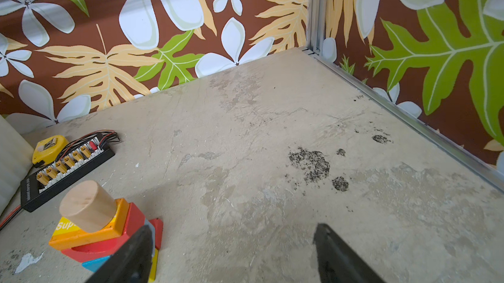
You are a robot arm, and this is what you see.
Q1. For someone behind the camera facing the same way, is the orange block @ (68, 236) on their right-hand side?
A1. No.

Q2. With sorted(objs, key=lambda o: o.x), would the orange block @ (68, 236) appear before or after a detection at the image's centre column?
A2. Before.

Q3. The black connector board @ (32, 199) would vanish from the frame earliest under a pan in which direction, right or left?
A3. Right.

